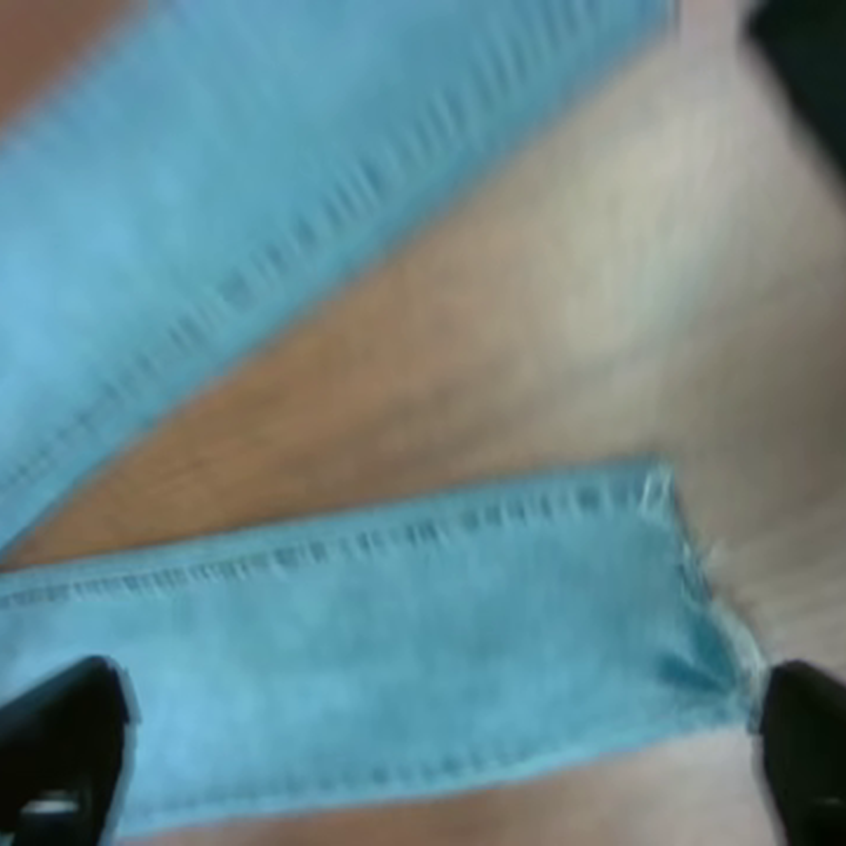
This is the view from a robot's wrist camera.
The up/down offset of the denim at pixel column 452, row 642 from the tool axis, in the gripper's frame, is 19.2 cm down.
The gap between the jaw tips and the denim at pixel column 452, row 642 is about 30.1 cm.
